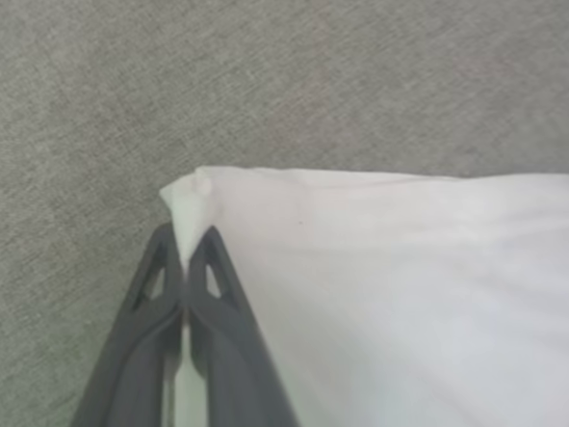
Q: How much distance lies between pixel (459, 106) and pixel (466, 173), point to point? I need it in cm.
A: 2.1 cm
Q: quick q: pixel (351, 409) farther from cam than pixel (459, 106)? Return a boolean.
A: false
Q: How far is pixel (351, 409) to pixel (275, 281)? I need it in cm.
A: 3.7 cm
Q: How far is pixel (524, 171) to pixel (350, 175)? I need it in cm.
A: 5.1 cm
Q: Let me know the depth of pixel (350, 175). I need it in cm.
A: 14.1 cm
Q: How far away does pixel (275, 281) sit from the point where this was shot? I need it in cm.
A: 13.1 cm
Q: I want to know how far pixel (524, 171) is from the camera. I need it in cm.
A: 14.9 cm
